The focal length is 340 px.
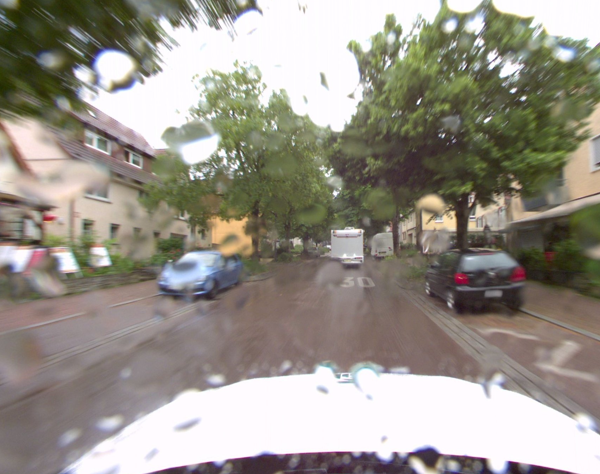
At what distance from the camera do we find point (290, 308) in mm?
8382

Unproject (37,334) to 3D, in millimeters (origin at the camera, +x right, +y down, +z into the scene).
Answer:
(-4610, 1734, 6812)

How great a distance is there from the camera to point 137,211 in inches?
877

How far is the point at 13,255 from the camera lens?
1142 centimetres

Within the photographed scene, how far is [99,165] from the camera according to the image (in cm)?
1906

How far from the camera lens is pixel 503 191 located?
11.6 metres

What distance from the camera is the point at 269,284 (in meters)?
14.4

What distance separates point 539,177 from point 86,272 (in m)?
15.6

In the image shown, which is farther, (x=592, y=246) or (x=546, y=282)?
(x=546, y=282)

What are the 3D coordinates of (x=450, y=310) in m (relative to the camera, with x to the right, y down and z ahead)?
(3.45, 1.65, 7.37)

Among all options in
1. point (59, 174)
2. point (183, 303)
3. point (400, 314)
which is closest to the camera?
point (400, 314)

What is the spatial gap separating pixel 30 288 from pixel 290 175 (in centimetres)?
1032

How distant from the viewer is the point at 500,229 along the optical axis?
20.6 meters

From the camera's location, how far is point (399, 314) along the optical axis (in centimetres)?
718

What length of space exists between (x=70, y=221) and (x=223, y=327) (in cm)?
1403

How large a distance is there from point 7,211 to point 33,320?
8.18 meters

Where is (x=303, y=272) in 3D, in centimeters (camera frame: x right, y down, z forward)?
(37, 206, 2035)

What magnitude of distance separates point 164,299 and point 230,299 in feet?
6.22

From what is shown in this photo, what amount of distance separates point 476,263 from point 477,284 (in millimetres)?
466

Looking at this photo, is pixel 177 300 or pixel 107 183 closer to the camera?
pixel 177 300

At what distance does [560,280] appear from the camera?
9830mm

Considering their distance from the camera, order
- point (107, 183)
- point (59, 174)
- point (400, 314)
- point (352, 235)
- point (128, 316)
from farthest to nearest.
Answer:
point (352, 235)
point (107, 183)
point (59, 174)
point (128, 316)
point (400, 314)
